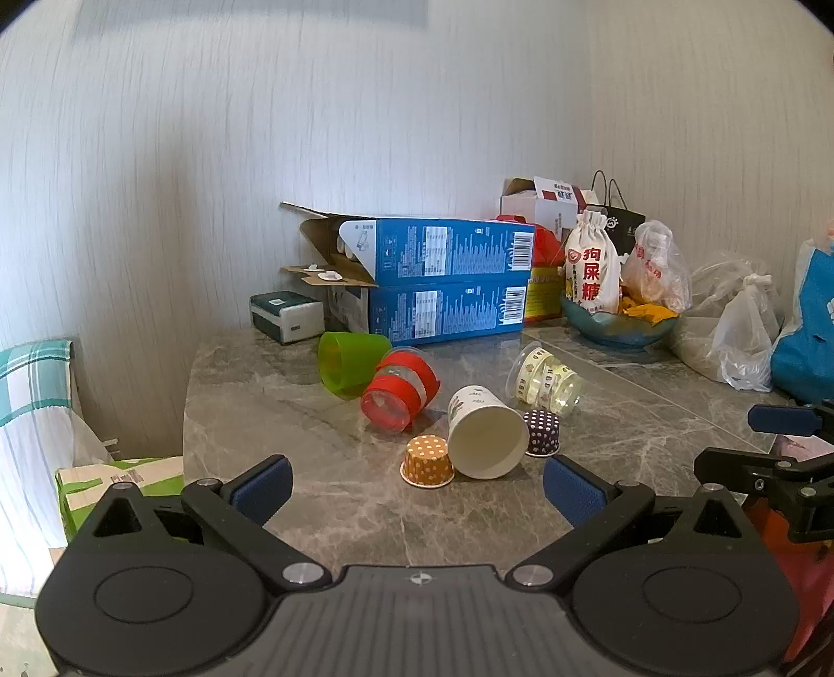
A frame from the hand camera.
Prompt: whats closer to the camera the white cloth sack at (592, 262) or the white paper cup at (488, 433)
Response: Should be the white paper cup.

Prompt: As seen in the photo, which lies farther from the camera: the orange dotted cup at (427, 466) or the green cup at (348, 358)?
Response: I think the green cup.

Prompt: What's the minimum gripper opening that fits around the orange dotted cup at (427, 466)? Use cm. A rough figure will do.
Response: 4 cm

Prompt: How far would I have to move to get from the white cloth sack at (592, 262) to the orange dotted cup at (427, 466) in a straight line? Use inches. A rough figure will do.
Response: It's about 19 in.

